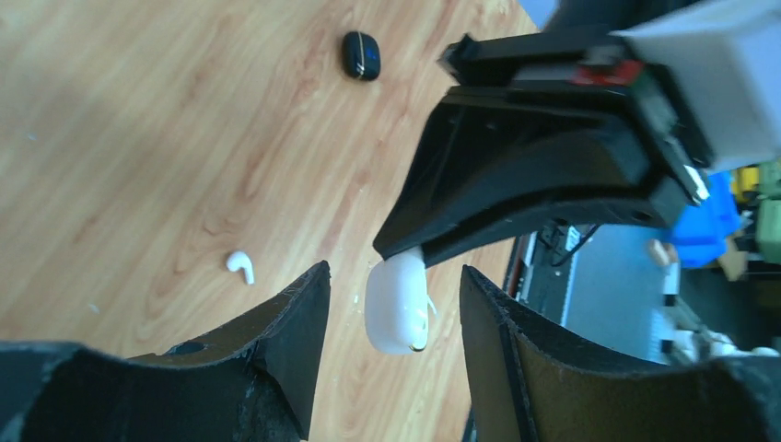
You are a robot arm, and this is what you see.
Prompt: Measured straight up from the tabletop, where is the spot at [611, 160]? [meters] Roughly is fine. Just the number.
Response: 0.31

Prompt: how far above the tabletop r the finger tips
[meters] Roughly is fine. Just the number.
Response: 0.24

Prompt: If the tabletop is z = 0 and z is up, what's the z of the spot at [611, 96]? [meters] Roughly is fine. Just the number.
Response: 0.31

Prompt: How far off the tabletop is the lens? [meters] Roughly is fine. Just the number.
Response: 0.36

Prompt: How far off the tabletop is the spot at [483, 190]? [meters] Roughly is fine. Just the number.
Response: 0.26

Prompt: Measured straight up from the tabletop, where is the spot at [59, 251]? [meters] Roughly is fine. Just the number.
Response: 0.00

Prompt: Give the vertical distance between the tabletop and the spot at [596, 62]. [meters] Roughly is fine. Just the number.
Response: 0.31

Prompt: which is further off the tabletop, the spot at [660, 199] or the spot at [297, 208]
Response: spot at [660, 199]

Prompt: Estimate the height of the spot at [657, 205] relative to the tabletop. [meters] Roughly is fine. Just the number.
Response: 0.31

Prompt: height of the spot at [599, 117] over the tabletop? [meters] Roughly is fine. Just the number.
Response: 0.31

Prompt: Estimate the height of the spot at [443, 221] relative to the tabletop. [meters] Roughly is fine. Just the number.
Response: 0.24

